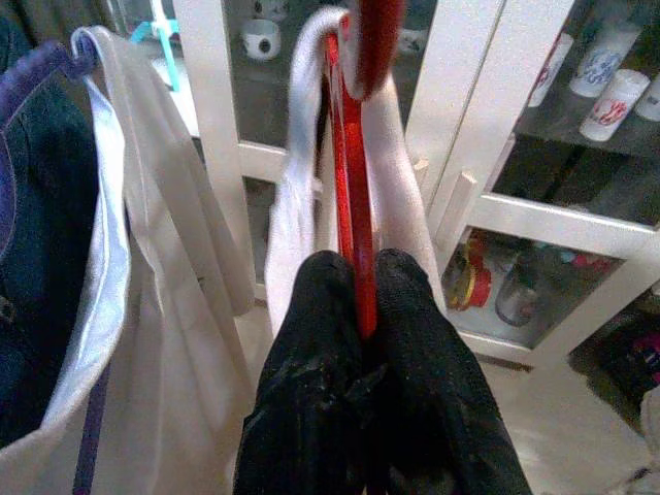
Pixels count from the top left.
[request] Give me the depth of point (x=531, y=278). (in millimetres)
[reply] 818 millimetres
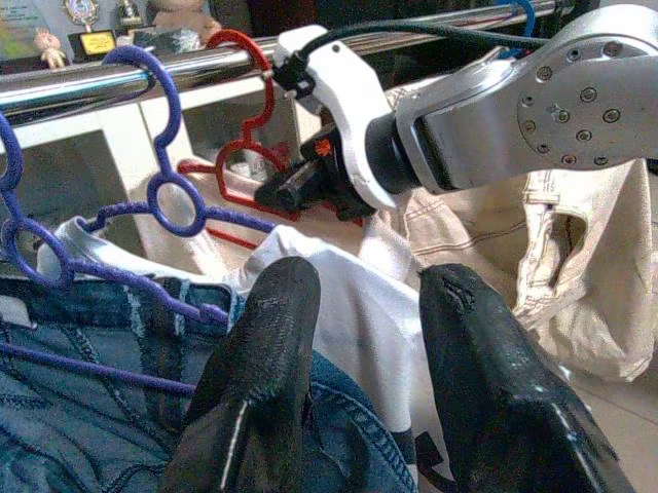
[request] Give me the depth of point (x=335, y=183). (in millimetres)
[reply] 252 millimetres
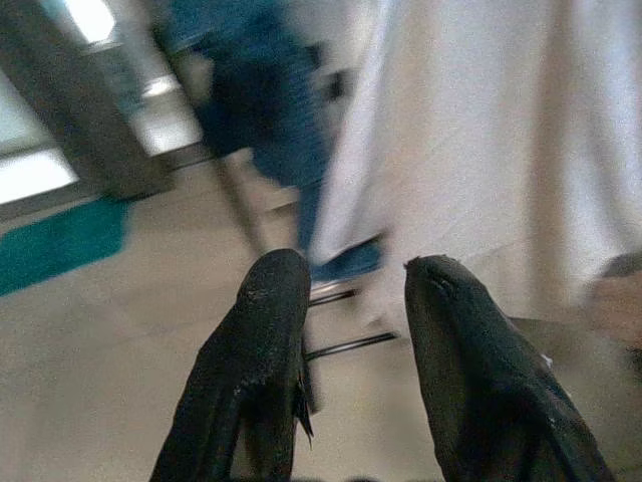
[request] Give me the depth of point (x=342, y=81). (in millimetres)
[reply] 439 millimetres
